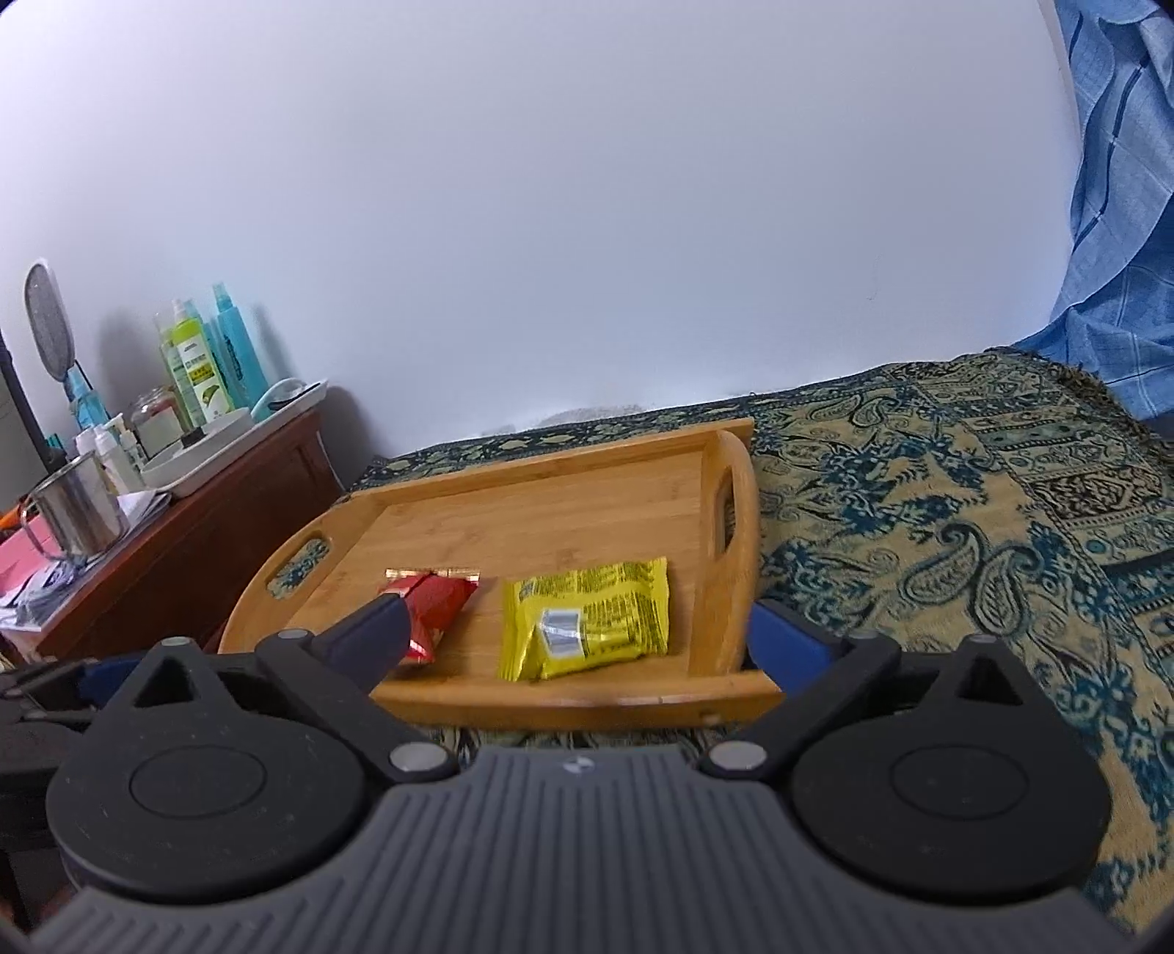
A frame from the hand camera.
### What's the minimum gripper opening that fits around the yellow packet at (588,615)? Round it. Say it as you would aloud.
eight centimetres

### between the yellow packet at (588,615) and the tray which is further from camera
the tray

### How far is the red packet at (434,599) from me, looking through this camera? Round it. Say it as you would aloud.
twenty-nine centimetres

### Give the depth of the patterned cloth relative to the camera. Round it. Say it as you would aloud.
twenty-five centimetres

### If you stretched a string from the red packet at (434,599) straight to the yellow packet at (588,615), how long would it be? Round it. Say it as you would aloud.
nine centimetres

